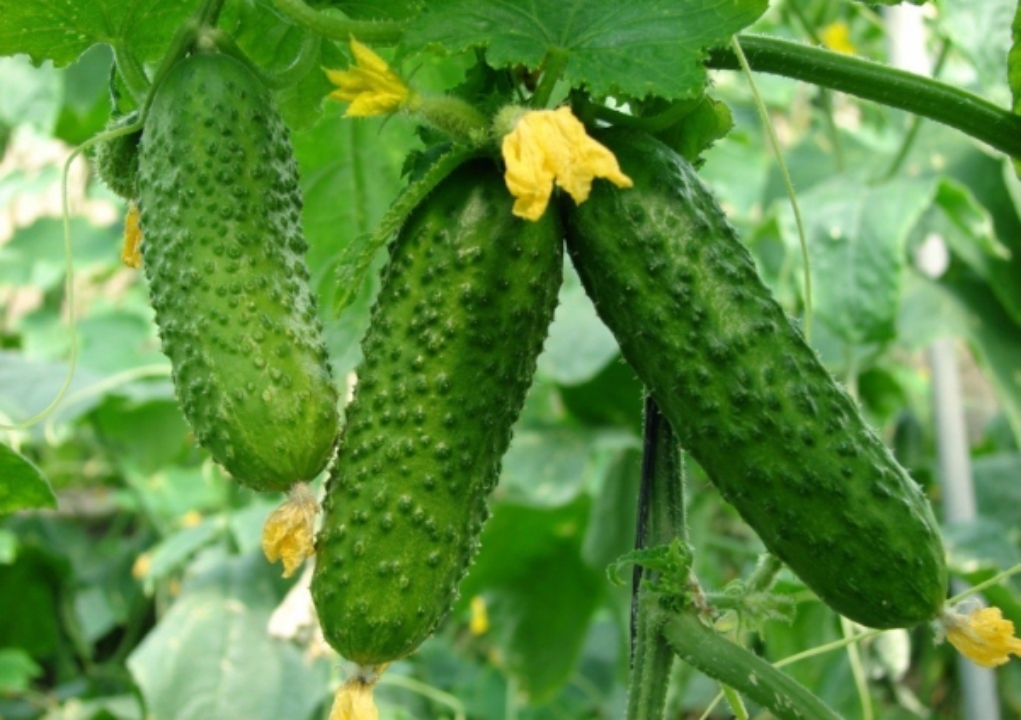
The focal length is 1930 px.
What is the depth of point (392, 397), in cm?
39.4
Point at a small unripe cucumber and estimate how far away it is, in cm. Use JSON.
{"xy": [431, 412], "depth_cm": 39.3}
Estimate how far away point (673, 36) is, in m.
0.388
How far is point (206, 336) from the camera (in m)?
0.392
